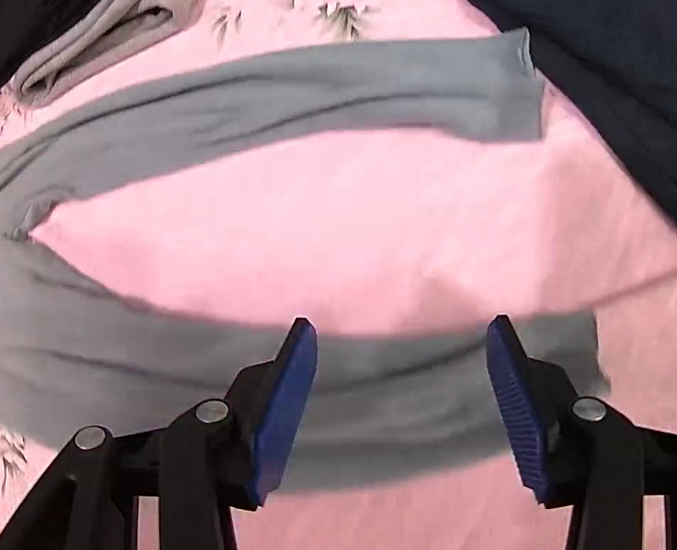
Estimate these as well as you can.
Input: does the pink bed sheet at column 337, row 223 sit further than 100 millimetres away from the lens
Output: Yes
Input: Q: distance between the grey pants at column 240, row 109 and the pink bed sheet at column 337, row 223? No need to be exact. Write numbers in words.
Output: One hundred twelve millimetres
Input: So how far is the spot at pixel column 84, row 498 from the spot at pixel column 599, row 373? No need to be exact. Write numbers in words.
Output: Two hundred four millimetres
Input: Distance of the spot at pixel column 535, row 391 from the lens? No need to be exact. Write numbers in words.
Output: Eighty-one millimetres
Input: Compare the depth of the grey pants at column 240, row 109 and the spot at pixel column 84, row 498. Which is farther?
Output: The grey pants at column 240, row 109
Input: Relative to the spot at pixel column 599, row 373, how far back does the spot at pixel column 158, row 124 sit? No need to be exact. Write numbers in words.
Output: One hundred ten millimetres
